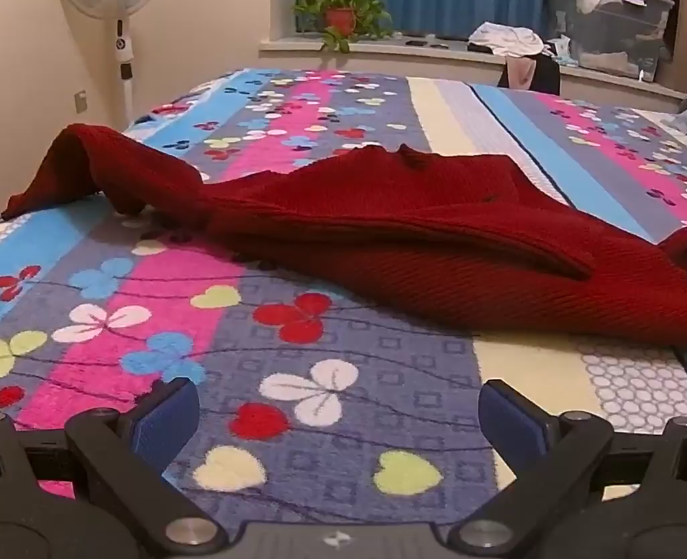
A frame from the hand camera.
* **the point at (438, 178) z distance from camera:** 0.644 m.
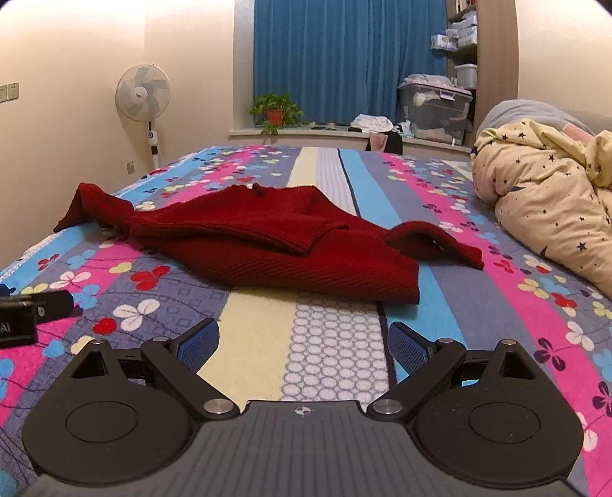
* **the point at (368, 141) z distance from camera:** 1.947 m.
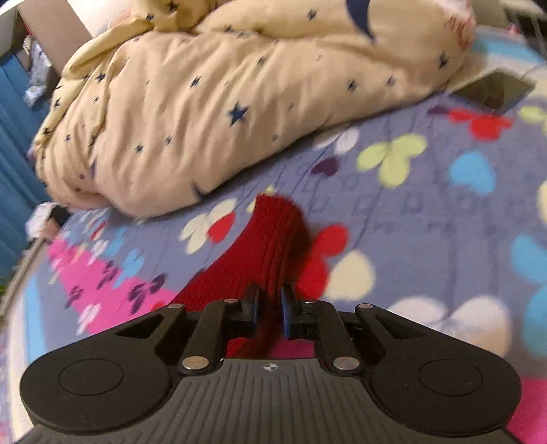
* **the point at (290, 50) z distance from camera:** 0.235 m.
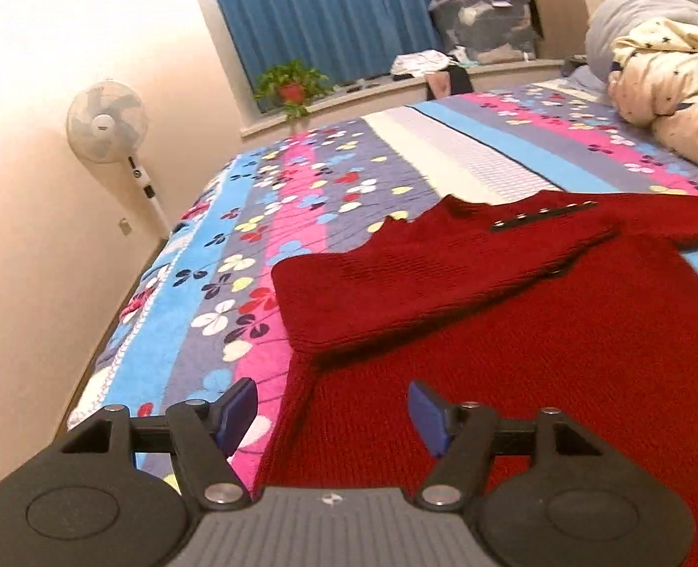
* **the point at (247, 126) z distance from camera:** 1.877 m.
